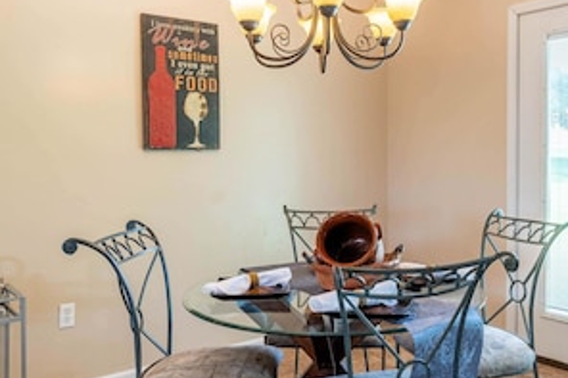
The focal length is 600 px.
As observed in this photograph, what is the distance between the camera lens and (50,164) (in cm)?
299

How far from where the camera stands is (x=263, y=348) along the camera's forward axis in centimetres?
227

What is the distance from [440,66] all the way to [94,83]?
2.07 meters

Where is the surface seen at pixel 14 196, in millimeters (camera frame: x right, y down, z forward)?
(-1206, 37, 2902)

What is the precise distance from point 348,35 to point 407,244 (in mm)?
1494

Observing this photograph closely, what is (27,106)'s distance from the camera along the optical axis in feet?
9.60

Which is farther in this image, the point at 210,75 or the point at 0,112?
the point at 210,75

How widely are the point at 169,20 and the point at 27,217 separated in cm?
121

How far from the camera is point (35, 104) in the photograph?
9.66 ft

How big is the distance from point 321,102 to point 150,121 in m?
1.15

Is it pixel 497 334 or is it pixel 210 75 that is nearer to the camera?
pixel 497 334

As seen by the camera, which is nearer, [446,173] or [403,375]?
[403,375]

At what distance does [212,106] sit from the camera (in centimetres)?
340

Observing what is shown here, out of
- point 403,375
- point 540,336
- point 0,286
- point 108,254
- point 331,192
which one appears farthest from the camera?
point 331,192

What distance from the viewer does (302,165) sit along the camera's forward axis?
3794 millimetres

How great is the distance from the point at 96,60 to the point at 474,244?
2.34m

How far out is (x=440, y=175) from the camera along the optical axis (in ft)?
12.6

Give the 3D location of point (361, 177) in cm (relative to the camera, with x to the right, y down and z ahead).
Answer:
(55, -8, 410)

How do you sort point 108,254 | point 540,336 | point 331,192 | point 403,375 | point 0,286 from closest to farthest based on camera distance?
point 403,375 < point 108,254 < point 0,286 < point 540,336 < point 331,192

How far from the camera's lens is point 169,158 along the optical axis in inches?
130

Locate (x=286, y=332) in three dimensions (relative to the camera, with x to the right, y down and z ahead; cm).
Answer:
(1, 40, 167)

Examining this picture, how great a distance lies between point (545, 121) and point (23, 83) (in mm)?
2632

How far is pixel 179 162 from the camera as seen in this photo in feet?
10.9
